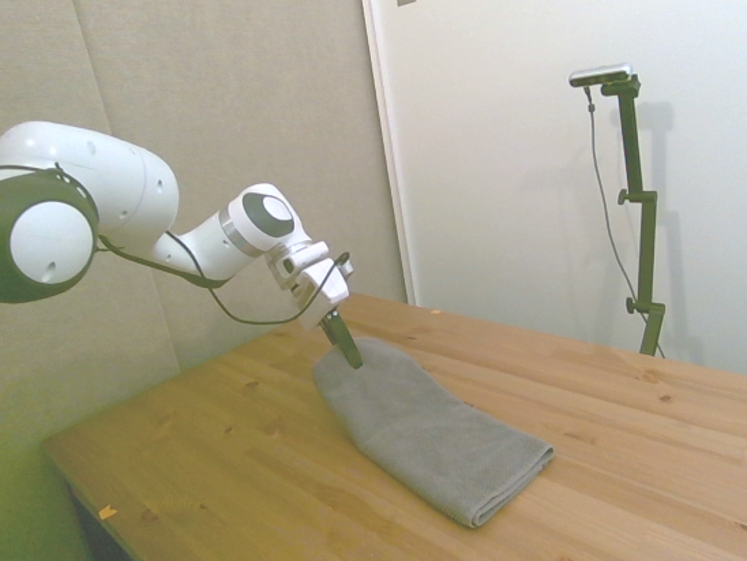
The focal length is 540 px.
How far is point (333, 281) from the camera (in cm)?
83.2
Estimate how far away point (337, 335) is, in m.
0.886
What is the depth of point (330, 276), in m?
0.835
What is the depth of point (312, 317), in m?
0.919
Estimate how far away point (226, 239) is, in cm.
81.0
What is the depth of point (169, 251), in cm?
75.8
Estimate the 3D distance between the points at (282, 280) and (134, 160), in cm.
34.8
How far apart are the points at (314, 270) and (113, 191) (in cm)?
32.5
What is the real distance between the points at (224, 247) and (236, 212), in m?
0.057
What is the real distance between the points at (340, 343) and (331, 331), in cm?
2.5
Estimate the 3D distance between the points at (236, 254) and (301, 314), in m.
0.192
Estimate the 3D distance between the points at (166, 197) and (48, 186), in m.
0.172
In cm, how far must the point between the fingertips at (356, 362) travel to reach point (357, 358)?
0.9
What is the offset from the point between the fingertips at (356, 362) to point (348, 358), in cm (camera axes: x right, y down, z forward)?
-1.2, -0.9, -1.1
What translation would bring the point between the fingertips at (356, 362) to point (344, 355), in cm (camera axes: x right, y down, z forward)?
-2.0, -1.2, -0.2
